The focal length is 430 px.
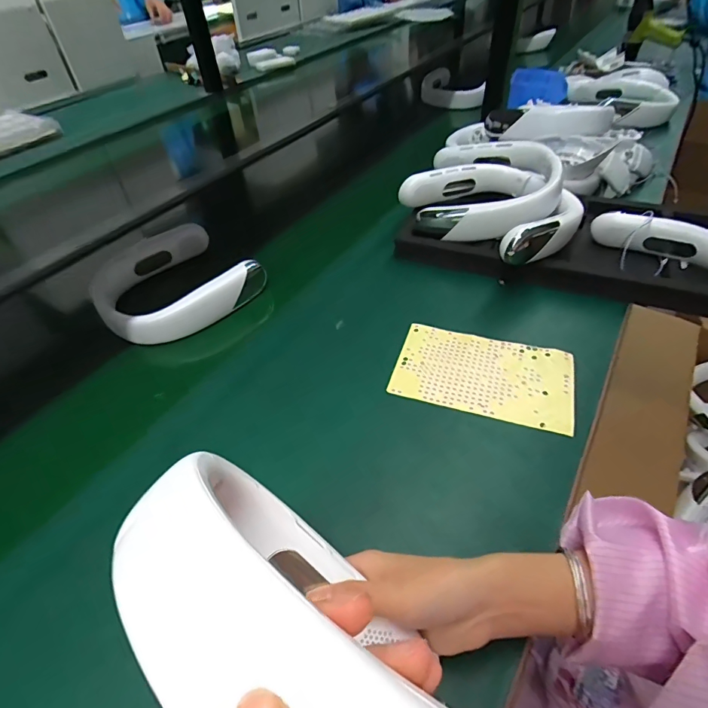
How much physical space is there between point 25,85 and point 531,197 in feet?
4.989

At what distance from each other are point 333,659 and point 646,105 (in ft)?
4.006

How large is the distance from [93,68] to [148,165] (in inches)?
12.65

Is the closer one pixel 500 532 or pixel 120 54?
pixel 500 532

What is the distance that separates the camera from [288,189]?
80.93 inches

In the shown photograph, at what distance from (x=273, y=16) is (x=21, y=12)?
1029 mm

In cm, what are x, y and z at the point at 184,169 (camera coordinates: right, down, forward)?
(-87.8, -96.0, 221.1)

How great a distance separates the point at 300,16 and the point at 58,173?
135.2 cm

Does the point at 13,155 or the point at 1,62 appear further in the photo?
the point at 1,62

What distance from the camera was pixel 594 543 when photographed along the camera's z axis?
0.301 metres

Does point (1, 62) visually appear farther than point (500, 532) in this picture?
Yes

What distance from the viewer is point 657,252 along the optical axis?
582mm

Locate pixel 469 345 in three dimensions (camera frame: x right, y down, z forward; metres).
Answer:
(0.137, -0.010, 0.505)

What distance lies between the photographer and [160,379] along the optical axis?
1.732 feet

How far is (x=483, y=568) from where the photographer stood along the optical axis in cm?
27.6

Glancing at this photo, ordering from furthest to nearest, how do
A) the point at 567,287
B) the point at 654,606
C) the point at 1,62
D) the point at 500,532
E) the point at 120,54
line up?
the point at 120,54
the point at 1,62
the point at 567,287
the point at 500,532
the point at 654,606

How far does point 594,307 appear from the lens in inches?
21.91

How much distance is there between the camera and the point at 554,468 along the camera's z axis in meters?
0.399

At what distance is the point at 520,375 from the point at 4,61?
1.640m

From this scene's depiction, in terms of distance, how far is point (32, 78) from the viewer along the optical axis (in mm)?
1272

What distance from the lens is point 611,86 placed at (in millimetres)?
997

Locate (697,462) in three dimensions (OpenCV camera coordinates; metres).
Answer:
(0.671, 0.213, 0.832)

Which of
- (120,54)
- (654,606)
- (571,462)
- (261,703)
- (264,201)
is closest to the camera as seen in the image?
(261,703)
